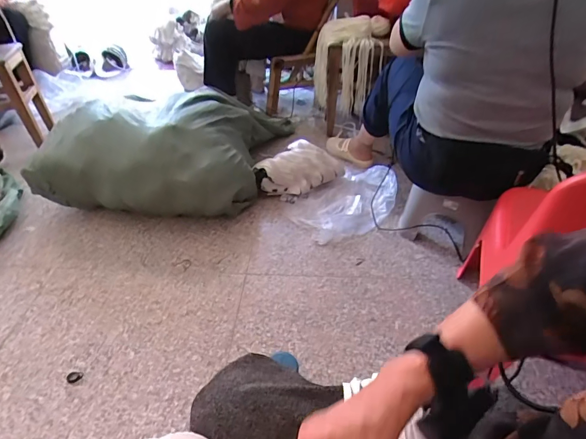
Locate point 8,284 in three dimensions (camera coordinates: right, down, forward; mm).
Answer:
(-833, 191, 1123)

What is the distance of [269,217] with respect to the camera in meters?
1.342

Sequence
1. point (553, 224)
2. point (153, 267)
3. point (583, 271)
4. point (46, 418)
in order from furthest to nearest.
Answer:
1. point (153, 267)
2. point (46, 418)
3. point (553, 224)
4. point (583, 271)

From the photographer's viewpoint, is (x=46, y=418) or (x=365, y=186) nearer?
(x=46, y=418)

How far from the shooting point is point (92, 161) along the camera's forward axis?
116.2 cm

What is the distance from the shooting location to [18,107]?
1.576 m

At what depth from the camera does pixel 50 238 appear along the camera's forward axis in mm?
1297

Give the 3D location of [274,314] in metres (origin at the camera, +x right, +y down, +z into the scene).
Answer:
(-0.049, 0.256, 1.035)

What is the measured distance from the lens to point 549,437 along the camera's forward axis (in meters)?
0.249

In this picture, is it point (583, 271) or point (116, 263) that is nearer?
point (583, 271)

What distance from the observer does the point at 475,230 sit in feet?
3.962

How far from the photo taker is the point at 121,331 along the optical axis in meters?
1.004

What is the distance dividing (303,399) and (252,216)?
97.8 cm

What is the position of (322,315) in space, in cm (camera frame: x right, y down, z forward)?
(7.9, 25.9, 102.9)

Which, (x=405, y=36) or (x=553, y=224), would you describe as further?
(x=405, y=36)

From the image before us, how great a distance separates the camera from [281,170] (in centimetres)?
139.5

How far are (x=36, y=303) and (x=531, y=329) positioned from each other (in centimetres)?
118.7

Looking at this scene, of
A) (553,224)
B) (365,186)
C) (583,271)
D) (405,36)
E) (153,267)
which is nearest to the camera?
(583,271)

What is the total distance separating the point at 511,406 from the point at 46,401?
3.069 ft

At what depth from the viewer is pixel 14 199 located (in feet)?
4.596

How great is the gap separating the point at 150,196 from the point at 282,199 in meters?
0.458

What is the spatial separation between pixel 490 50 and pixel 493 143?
0.211 metres

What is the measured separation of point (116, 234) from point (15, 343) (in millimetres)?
434
